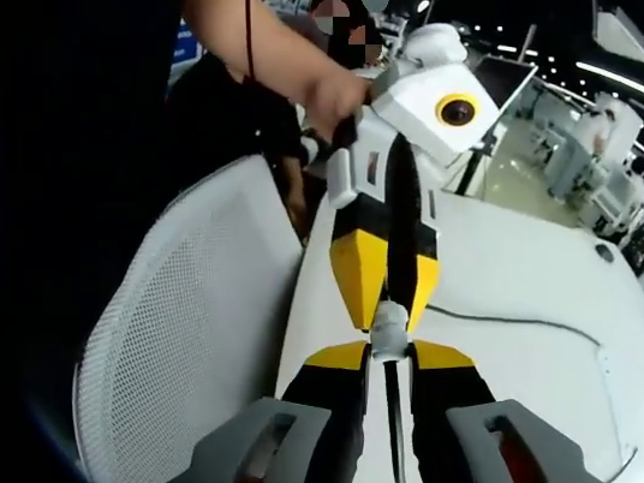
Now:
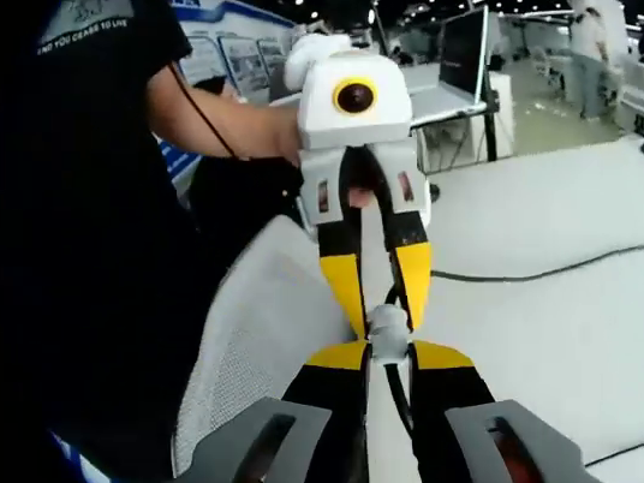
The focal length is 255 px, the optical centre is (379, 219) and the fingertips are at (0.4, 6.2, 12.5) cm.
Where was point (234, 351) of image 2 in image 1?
[163, 279]
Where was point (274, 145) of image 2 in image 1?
[304, 89]
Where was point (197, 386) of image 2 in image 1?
[117, 308]
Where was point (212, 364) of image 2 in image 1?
[137, 287]
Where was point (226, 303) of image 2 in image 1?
[173, 224]
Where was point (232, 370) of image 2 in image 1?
[155, 299]
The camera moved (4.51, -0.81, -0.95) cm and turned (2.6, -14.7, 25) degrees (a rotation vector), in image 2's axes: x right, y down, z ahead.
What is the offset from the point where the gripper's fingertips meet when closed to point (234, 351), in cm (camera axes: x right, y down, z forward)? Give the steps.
In image 1: (163, 279)
Lens distortion: too large to triangulate
Estimated depth ~ 21.1 cm
Right of the camera ~ -15.3 cm
Down from the camera ~ 13.9 cm
Offset = (right, down, depth) - fingertips = (-15.3, 13.9, 21.1) - (0.4, 6.2, 12.5) = (-15.7, 7.7, 8.6) cm
If I closed now, would that point be between the fingertips? no
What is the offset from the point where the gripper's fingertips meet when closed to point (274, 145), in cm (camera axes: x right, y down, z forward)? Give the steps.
In image 1: (304, 89)
Lens distortion: too large to triangulate
Estimated depth ~ 24.8 cm
Right of the camera ~ -11.2 cm
Down from the camera ~ -7.9 cm
Offset = (right, down, depth) - fingertips = (-11.2, -7.9, 24.8) - (0.4, 6.2, 12.5) = (-11.6, -14.1, 12.3) cm
If I closed now, would that point be between the fingertips? no
